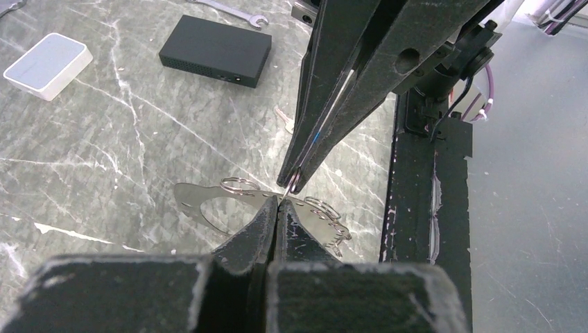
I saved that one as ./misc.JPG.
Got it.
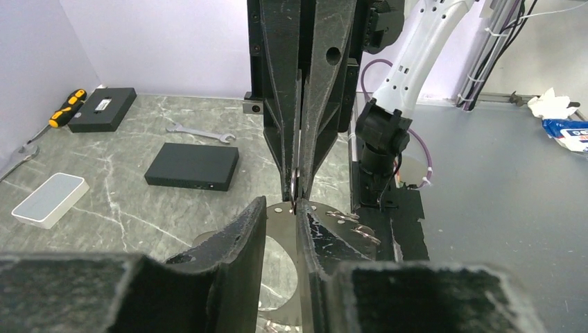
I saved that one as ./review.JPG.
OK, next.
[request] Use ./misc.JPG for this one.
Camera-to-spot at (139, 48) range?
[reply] 50.1 cm.
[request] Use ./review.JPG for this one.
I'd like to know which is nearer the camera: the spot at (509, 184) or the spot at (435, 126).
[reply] The spot at (509, 184).
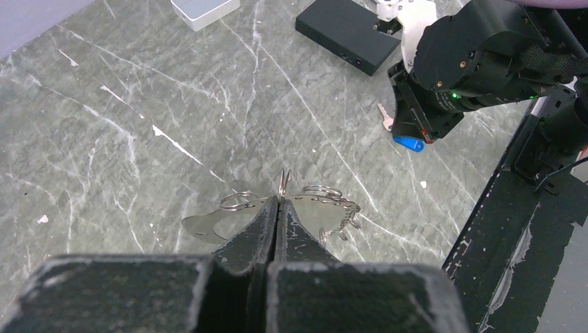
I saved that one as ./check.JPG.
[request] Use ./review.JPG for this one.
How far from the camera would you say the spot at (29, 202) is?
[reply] 52.2 cm.
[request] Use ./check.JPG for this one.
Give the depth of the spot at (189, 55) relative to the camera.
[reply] 48.8 cm.
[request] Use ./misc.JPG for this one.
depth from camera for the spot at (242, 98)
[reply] 47.7 cm.
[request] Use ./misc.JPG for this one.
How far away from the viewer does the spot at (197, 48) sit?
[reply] 47.9 cm.
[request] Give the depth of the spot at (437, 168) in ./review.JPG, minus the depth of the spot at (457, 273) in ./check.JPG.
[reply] 23.7 cm.
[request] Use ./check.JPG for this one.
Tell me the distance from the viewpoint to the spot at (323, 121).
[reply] 45.0 cm.
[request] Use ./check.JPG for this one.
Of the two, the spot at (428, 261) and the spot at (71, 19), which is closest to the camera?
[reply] The spot at (428, 261).
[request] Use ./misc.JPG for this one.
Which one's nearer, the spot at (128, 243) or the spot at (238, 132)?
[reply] The spot at (128, 243).
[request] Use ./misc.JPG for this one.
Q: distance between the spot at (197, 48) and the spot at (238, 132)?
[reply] 16.1 cm.
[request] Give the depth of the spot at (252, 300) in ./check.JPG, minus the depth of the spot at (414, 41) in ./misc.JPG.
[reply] -5.2 cm.
